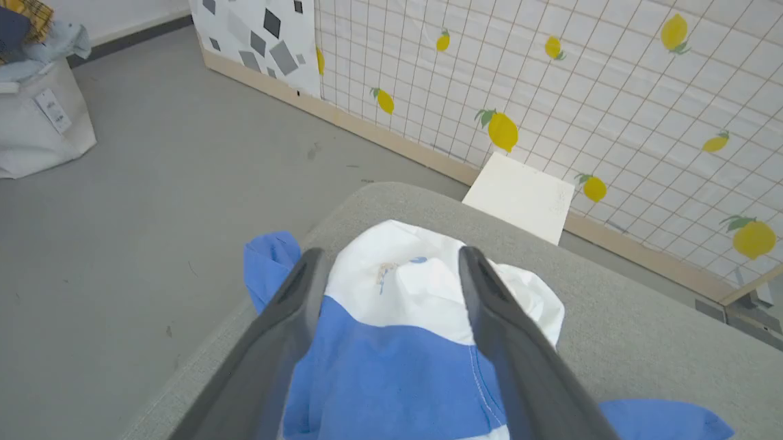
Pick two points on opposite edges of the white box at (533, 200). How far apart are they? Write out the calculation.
Physical size ~ 21.6 cm
Opposite edges: (478, 175), (567, 215)
Size in pixels = sqrt((567 - 478)**2 + (215 - 175)**2) = 98 px
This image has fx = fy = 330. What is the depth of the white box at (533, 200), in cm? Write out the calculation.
Depth = focal length * physical size / size in pixels = 330 * 21.6 / 98 = 72.7 cm
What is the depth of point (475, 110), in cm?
82.0
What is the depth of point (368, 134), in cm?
104.6
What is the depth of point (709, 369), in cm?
31.0
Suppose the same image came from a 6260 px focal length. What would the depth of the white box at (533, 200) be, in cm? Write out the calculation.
Depth = focal length * physical size / size in pixels = 6260 * 21.6 / 98 = 1379.8 cm
